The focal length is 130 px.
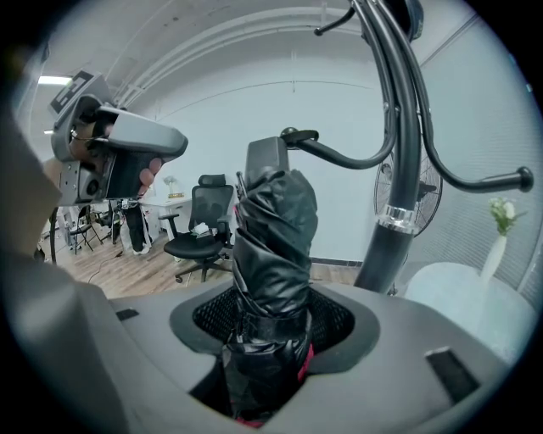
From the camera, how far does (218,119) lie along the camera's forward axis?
1.356 m

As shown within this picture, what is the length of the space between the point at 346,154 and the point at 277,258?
151.5 cm

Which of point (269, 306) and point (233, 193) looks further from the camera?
point (233, 193)

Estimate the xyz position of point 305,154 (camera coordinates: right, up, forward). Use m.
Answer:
(0.357, 0.647, 1.280)

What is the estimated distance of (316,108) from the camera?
1115 mm

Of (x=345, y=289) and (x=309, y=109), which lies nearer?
(x=345, y=289)

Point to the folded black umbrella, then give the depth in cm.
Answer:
(271,254), 7.4 cm

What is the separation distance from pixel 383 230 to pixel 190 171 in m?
2.102

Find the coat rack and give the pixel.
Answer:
(399, 169)

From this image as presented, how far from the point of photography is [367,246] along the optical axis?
1369 millimetres

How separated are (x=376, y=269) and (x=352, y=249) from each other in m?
1.609

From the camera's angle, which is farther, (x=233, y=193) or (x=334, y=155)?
(x=233, y=193)

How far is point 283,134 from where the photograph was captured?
126 mm

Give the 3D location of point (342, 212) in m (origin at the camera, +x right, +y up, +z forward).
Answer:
(0.790, 0.028, 1.348)

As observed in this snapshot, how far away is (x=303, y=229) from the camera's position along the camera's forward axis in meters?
0.084

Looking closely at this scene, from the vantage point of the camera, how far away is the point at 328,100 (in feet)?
3.471

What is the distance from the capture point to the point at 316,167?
50.86 inches

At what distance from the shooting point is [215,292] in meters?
0.072

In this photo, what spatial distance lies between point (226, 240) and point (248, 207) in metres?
1.213
